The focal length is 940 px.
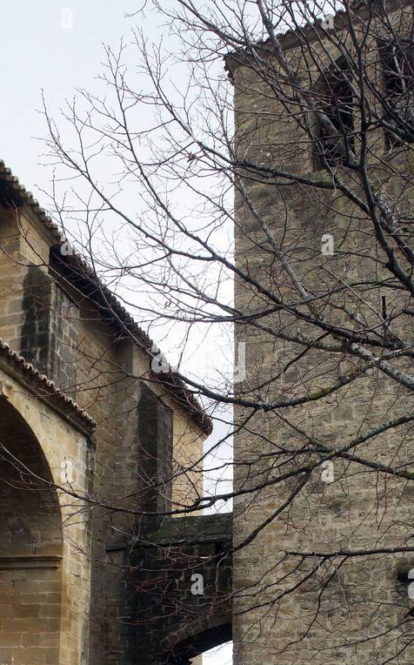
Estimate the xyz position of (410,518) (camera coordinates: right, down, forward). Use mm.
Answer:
(2445, 2234, 11260)

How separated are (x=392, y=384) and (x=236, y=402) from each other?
23.5ft

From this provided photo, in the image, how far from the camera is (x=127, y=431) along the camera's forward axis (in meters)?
16.9

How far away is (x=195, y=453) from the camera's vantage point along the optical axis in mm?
21761

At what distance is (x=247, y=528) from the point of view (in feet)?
39.3

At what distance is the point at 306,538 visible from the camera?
1168 centimetres

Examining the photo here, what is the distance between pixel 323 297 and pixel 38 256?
7.36 m

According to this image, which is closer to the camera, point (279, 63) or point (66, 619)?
point (279, 63)

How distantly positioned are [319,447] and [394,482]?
6.59m

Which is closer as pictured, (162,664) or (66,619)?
(66,619)

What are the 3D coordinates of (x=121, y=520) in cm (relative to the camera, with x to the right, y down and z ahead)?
(-148, 325, 1617)

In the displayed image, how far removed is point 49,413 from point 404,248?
20.9 ft

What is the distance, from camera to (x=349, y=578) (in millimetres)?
11363

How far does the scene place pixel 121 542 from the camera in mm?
15590

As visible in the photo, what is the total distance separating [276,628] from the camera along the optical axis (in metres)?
11.5

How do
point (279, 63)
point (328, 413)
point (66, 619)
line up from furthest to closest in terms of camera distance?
point (328, 413) → point (66, 619) → point (279, 63)

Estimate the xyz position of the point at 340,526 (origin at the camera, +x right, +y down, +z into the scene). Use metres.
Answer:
(1.66, 2.40, 11.59)

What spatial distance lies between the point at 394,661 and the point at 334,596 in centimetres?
102

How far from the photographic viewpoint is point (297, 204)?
13019 millimetres

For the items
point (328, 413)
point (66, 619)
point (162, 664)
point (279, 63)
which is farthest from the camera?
point (162, 664)

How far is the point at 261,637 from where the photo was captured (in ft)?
37.9

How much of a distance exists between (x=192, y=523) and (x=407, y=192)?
23.1 ft
